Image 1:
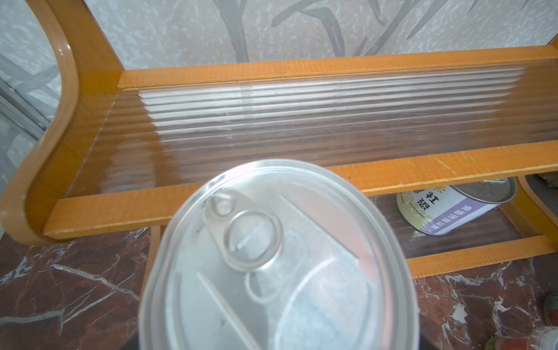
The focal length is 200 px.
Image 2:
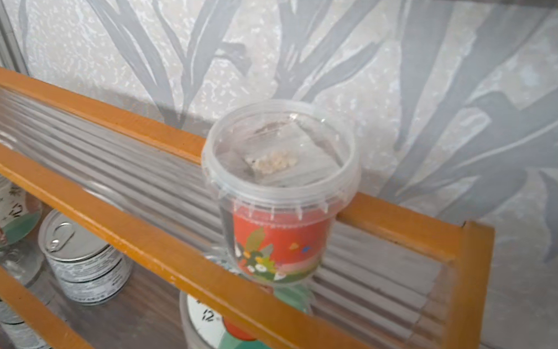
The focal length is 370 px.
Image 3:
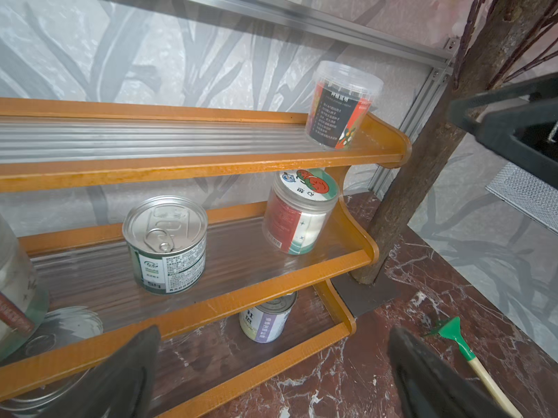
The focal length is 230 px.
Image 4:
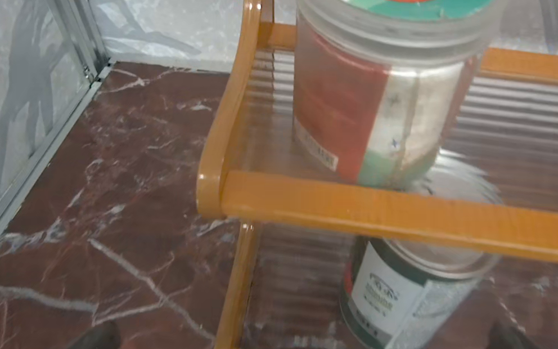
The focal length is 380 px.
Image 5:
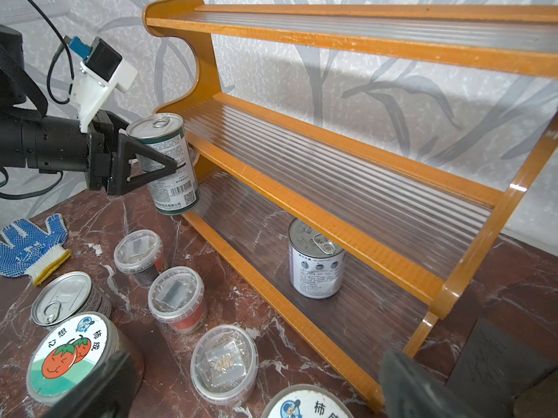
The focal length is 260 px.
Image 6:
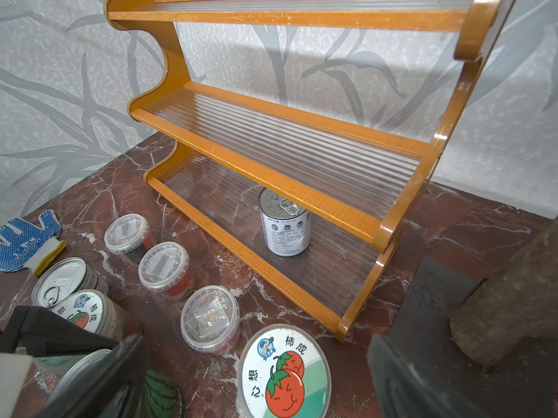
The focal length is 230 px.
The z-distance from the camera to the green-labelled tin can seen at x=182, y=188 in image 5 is 376 mm.
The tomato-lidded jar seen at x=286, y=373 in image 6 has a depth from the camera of 212 mm.
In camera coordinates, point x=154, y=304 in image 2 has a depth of 328 mm.
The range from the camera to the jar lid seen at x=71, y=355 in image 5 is 248 mm.
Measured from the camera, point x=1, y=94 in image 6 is 459 mm away.
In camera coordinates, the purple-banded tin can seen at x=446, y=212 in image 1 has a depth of 216 mm.
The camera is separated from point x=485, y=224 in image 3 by 626 mm.
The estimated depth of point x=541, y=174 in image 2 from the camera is 405 mm.
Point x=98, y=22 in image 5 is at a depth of 559 mm.
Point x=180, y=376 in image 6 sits 287 mm from the camera.
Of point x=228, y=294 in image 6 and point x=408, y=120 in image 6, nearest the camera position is point x=228, y=294 in image 6.
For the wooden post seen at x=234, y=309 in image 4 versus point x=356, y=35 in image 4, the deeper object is the wooden post seen at x=234, y=309 in image 4.
